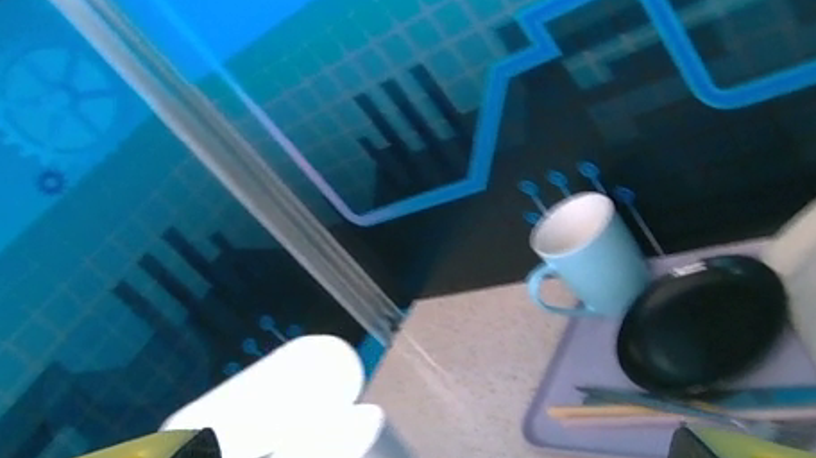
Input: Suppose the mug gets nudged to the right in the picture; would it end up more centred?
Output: no
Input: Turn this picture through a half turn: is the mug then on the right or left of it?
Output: left
